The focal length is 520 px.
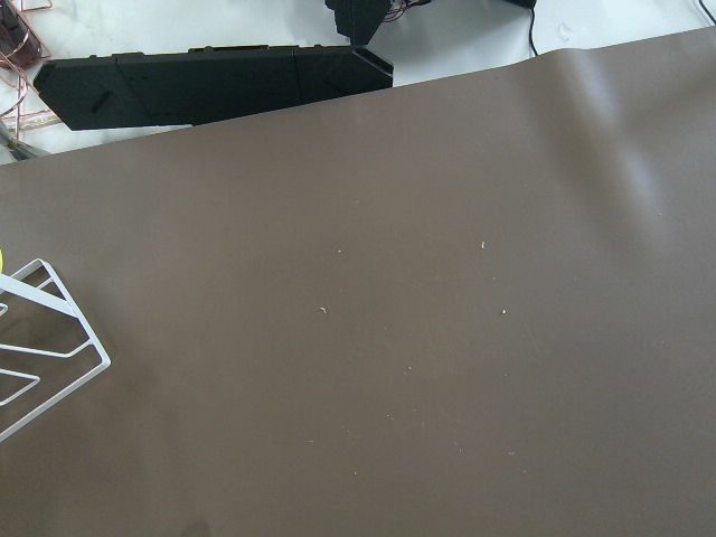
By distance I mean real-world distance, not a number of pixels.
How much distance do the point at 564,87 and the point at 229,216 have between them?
0.399 metres

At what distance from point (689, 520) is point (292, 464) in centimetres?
35.9

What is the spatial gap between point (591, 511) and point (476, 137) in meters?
0.385

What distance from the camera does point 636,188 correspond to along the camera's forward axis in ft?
1.817

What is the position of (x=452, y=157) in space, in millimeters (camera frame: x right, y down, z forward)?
(102, -124, 563)

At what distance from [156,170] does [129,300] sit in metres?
0.143

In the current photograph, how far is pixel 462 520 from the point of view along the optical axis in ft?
1.510

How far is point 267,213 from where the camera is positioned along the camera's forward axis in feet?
1.779

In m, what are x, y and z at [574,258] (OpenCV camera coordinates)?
(0.220, -0.013, 0.531)

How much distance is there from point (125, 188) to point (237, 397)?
0.252 metres

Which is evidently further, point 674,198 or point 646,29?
point 646,29

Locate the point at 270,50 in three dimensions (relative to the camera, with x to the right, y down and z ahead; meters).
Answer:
(-0.092, -0.230, 0.542)

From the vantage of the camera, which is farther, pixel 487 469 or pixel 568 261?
pixel 568 261

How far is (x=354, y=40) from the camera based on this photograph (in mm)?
692

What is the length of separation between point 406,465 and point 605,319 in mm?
242

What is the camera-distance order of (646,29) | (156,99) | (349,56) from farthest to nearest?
1. (646,29)
2. (156,99)
3. (349,56)

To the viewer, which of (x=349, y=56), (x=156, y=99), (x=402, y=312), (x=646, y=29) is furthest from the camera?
(x=646, y=29)

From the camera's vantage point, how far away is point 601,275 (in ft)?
1.726

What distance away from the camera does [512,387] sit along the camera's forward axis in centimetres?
49.4

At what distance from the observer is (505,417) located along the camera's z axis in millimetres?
486

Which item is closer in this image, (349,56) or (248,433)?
(248,433)

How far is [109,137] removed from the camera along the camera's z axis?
0.672 m

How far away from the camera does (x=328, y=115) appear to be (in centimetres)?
57.6
